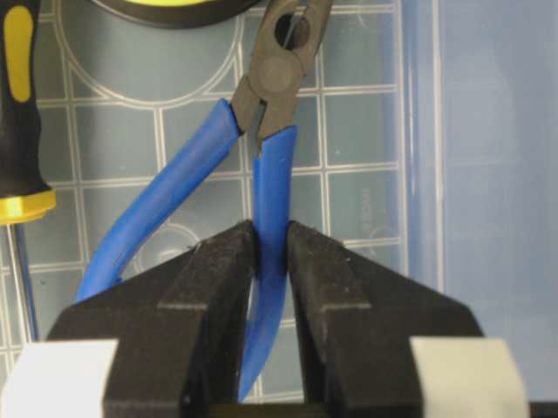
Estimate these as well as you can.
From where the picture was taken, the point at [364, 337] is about 8 centimetres away.
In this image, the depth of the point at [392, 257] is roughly 19 centimetres.
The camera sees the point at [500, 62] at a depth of 19 centimetres.
